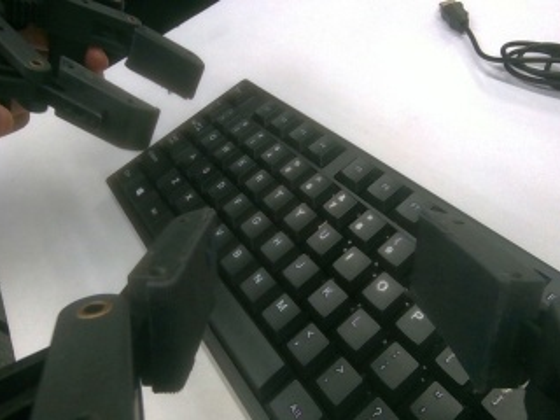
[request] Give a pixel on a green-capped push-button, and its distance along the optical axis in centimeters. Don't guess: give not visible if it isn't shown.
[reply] not visible
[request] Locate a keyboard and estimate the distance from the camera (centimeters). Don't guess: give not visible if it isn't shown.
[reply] column 305, row 228, 19 cm
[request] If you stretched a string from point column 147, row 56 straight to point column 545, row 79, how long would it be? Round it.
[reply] 24 cm.
